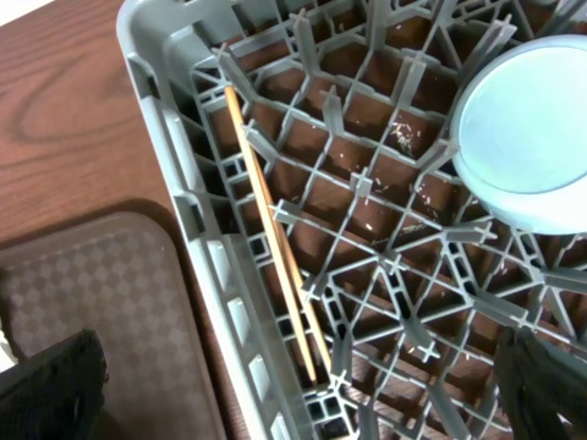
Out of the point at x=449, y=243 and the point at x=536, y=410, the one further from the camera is the point at x=449, y=243.
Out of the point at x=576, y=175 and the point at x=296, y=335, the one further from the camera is the point at x=296, y=335.
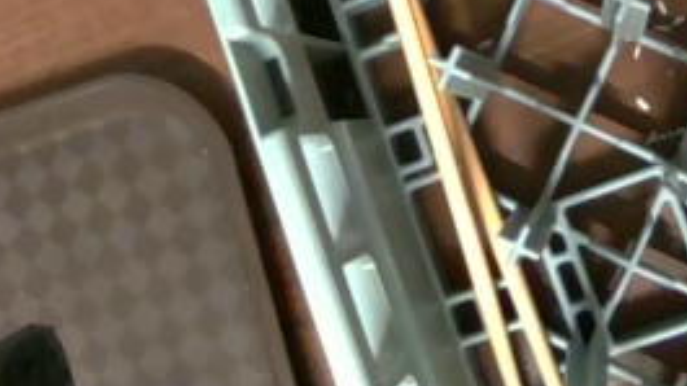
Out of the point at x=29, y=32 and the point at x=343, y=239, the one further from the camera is the point at x=29, y=32.
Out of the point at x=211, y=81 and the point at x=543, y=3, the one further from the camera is the point at x=211, y=81.
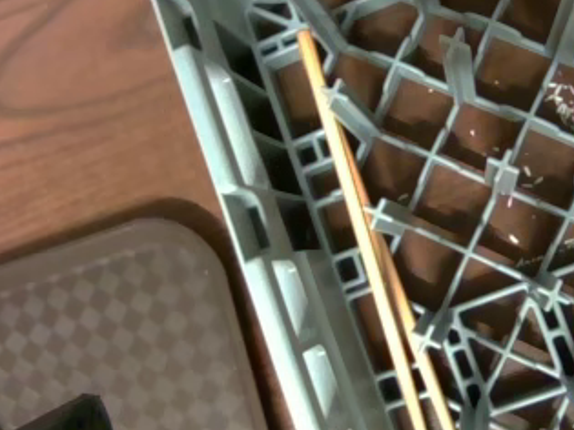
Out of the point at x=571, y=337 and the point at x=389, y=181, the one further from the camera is the point at x=389, y=181.
